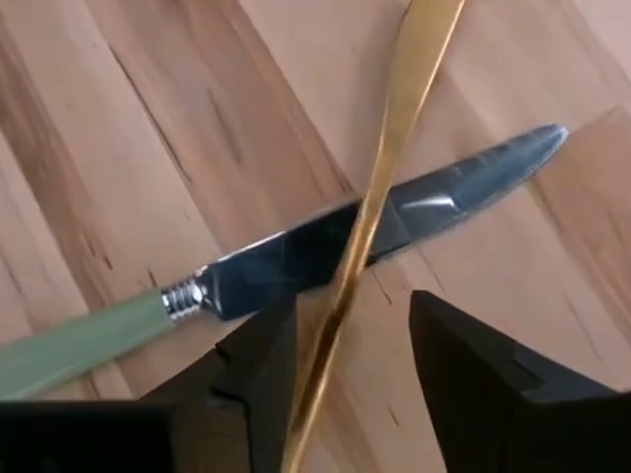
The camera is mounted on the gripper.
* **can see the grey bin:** NO
* **real distance the spot at (130, 373) to the brown utensil seen at (380, 197):** 9.2 cm
* **green-handled knife position in the image:** (321, 268)
